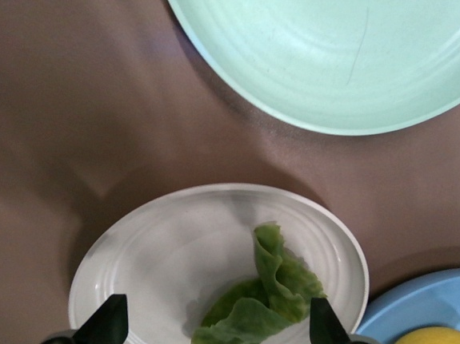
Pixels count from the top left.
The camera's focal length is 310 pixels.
Q1. With the gripper held still, toward which side of the image should the mint-green plate seen at (x=335, y=67) be moved to come in line with it?
A1. Left.

Q2. Which way along the image's horizontal axis does the blue plate seen at (x=453, y=298) need to go to meet the mint-green plate seen at (x=335, y=67)? Reply with left or right.
A2. Left.

Q3. From the gripper, is the lemon seen at (x=449, y=343) toward the right or left edge of the image?
A3. Right.

Q4. To avoid the mint-green plate seen at (x=335, y=67), does the gripper need to move down or up in the image?
A4. Down.

Q5. quick one: in the image, would the lemon seen at (x=449, y=343) go down or up to get to the mint-green plate seen at (x=335, y=67)?
A5. Up.

Q6. Moving the mint-green plate seen at (x=335, y=67) so it sits at the blue plate seen at (x=453, y=298): farther from the camera, or closer to the camera?
A6. Farther.

Q7. Camera-relative depth: does the mint-green plate seen at (x=335, y=67) move closer or farther to get to the lemon seen at (x=449, y=343)?
A7. Farther.

Q8. Up or down: where is the mint-green plate seen at (x=335, y=67) in the image relative to the blue plate seen at (x=453, y=298)?
A8. Up.

